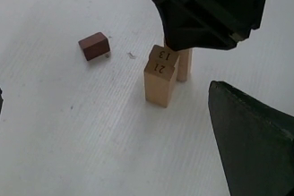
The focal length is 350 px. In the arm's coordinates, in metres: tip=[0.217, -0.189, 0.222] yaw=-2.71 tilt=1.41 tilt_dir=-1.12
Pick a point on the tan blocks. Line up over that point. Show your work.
Tan blocks: pixel (158, 74)
Spot straight below the gripper: (135, 179)
Error right in the picture ≈ 0.028 m
Error up in the picture ≈ 0.073 m
Picture right, in the arm's axes = (cos(yaw), sin(yaw)) = (cos(-2.71), sin(-2.71)) = (-0.908, -0.418)
Picture up, in the arm's axes = (-sin(yaw), cos(yaw)) = (0.418, -0.908)
Move = error right × picture right + error up × picture up = 0.028 × (-0.908, -0.418) + 0.073 × (0.418, -0.908) = (0.005, -0.078) m
Goal = tip + move = (0.217, -0.189) + (0.005, -0.078) = (0.222, -0.267) m
Length of the move = √(0.005² + (-0.078)²) = 0.078 m
Lined up before the move (within 0.02 m)? 0.078 ≥ 0.02, so no
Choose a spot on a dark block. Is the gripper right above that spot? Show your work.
Dark block: pixel (95, 47)
Spot straight below the gripper: (135, 179)
Error right in the picture ≈ -0.037 m
Error up in the picture ≈ 0.135 m
Picture right, in the arm's axes = (cos(yaw), sin(yaw)) = (cos(-2.71), sin(-2.71)) = (-0.908, -0.418)
Picture up, in the arm's axes = (-sin(yaw), cos(yaw)) = (0.418, -0.908)
Move = error right × picture right + error up × picture up = -0.037 × (-0.908, -0.418) + 0.135 × (0.418, -0.908) = (0.090, -0.107) m
Goal = tip + move = (0.217, -0.189) + (0.090, -0.107) = (0.307, -0.296) m
Length of the move = √(0.090² + (-0.107)²) = 0.140 m
Lined up (within 0.02 m)? 0.140 ≥ 0.02, so no
